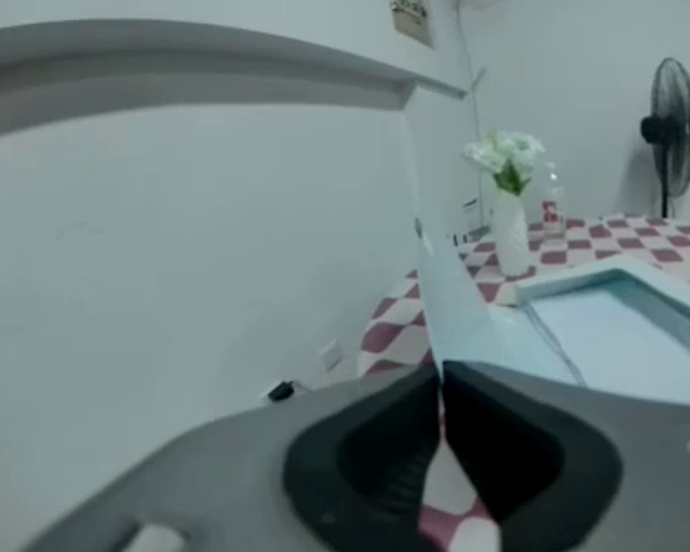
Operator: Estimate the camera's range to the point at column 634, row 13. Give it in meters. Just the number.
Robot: 0.525
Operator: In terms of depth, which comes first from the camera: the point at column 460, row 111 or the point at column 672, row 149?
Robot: point at column 672, row 149
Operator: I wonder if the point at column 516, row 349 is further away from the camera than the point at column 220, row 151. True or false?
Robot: false
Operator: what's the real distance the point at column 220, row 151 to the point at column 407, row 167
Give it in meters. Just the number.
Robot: 0.915
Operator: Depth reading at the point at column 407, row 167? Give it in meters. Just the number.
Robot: 1.313
